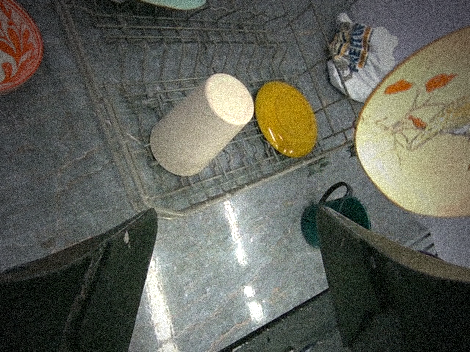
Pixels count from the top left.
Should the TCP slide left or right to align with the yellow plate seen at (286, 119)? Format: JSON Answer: {"result": "right"}
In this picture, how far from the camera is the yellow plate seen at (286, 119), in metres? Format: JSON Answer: {"result_m": 0.511}
